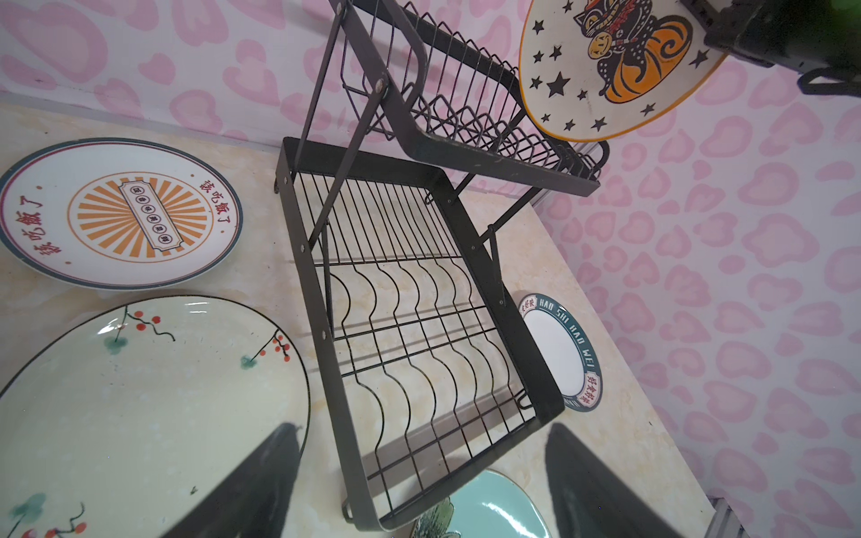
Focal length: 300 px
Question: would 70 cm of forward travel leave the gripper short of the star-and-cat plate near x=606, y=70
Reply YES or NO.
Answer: NO.

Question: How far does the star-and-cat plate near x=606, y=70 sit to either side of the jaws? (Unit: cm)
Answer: Right: 19.9 cm.

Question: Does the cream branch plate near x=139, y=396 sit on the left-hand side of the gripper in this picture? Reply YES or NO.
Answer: YES.

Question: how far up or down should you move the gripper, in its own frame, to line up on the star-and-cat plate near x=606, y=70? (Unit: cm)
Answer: Up: 12.0 cm.

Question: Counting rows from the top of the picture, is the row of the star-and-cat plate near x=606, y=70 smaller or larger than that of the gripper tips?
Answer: Smaller.

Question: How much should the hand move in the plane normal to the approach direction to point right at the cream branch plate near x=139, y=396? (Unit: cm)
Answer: Left: 22.1 cm / down: 10.5 cm.

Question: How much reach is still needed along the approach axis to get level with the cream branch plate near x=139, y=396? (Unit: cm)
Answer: 11.3 cm.

